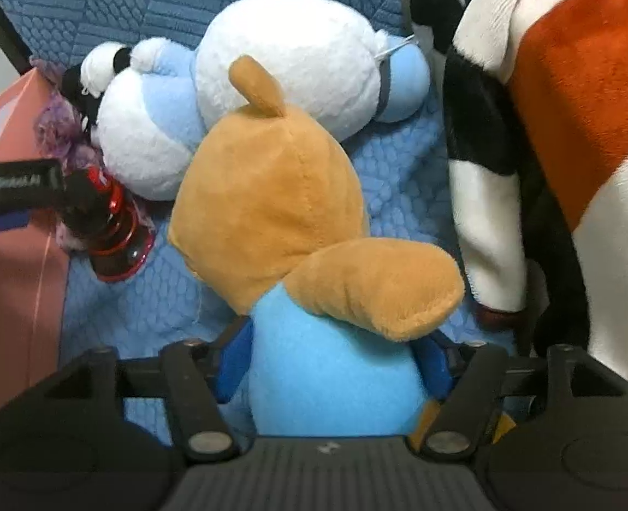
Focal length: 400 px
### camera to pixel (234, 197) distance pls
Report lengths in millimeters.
131 millimeters

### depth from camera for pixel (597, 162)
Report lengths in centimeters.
11.9 centimeters

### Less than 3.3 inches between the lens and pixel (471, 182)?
nope

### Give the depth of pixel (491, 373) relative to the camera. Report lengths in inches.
3.1 inches

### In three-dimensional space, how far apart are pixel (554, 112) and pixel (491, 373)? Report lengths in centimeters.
12.1 centimeters

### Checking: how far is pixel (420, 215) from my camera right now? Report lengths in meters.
0.250 meters

